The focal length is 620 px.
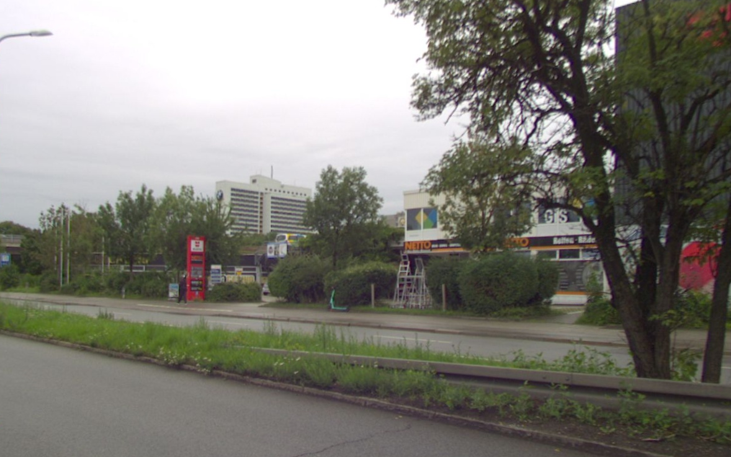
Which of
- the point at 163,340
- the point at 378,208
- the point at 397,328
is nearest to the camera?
the point at 163,340

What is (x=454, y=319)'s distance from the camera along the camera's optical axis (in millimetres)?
24695

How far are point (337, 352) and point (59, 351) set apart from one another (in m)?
6.45

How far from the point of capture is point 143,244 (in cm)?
4522

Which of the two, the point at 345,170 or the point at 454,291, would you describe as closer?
the point at 454,291

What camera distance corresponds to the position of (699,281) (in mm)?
24649

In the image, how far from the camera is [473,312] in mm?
26153

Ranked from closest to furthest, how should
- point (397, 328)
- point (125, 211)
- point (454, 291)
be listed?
point (397, 328) → point (454, 291) → point (125, 211)

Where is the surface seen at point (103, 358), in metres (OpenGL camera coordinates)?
(-4.63, -2.23, -10.40)

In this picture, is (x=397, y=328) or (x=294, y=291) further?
(x=294, y=291)

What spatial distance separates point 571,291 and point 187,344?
33.3 m

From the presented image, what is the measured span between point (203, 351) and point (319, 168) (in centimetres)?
2543

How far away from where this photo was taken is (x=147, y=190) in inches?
1896

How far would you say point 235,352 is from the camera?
862cm

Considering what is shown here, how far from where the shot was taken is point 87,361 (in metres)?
10.0

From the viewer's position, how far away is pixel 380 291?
31.0 m

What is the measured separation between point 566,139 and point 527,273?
18.8m

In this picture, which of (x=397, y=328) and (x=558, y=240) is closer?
(x=397, y=328)

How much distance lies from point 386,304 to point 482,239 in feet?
23.2

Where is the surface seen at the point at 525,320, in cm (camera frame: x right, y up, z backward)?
(604, -344, -2447)

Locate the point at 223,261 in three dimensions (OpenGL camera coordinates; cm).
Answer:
(-1047, -233, -4458)

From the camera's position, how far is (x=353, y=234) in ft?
112

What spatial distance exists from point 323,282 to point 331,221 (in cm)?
353
